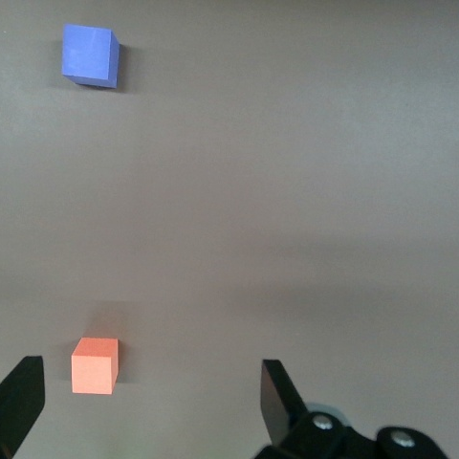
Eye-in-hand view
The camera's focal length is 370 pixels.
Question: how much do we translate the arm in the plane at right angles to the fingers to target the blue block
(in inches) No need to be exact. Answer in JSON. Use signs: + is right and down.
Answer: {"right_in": -4, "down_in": -10}

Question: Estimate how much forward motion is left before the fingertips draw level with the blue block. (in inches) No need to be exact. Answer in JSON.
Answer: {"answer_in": 13}

